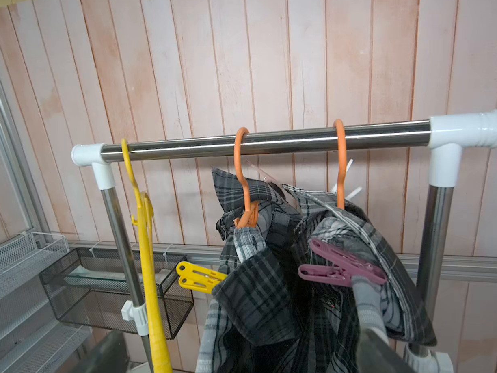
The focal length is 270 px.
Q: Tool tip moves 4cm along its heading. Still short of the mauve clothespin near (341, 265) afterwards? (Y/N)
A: Y
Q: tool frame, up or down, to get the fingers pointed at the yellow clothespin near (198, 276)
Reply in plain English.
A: In the tool frame, pointing straight at the yellow clothespin near (198, 276) requires the gripper to move down.
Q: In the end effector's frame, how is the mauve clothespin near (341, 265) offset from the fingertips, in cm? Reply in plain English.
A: In the end effector's frame, the offset from the fingertips to the mauve clothespin near (341, 265) is 7.0cm to the right, 4.6cm down and 9.1cm forward.
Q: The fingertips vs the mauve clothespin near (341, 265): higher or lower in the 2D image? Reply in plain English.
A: The fingertips are lower in the 2D image.
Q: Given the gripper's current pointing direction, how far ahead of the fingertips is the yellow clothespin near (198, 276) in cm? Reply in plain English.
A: Along the tool axis, the yellow clothespin near (198, 276) sits beyond the tool tip by 12.6cm.
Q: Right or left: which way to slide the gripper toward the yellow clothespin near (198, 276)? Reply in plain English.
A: From the hand's current position, the yellow clothespin near (198, 276) is to the left.
